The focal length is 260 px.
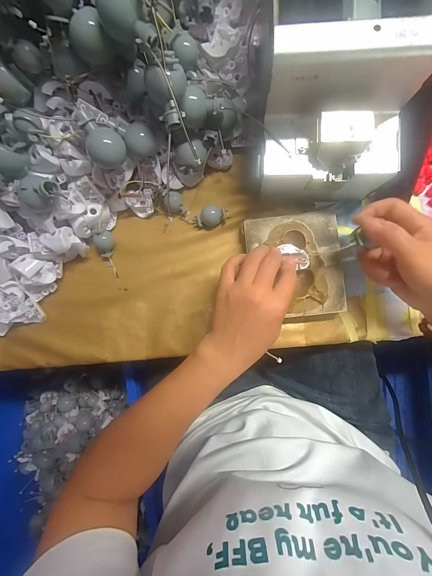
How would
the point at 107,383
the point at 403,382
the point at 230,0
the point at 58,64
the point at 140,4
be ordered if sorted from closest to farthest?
the point at 140,4, the point at 58,64, the point at 230,0, the point at 107,383, the point at 403,382

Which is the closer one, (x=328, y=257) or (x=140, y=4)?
(x=140, y=4)

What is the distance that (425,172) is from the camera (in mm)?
305

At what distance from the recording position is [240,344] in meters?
0.238

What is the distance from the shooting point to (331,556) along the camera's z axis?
0.191m

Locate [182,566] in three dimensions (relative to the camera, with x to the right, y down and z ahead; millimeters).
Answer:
(-24, 203, 191)

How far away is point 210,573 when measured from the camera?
0.177m

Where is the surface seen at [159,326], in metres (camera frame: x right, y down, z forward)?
(-0.071, 0.048, 0.327)

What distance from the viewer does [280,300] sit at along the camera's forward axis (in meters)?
0.235

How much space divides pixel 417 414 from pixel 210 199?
0.729 metres

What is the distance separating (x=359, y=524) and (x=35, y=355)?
1.252 ft

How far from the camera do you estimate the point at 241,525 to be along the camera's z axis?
0.670 feet

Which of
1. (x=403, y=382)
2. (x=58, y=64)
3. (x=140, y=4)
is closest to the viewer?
(x=140, y=4)

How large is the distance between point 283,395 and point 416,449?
0.536 meters

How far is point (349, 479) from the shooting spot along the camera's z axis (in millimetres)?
284

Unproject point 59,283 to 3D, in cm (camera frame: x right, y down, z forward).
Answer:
(-20.2, -0.5, 34.0)

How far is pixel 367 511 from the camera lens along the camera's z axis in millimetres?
211

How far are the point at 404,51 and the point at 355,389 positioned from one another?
1.167 feet

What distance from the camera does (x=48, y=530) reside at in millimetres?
229

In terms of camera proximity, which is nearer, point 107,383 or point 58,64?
point 58,64

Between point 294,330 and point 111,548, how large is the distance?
25.8 cm

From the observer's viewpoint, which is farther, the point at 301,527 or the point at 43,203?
the point at 43,203

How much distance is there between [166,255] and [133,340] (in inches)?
4.54
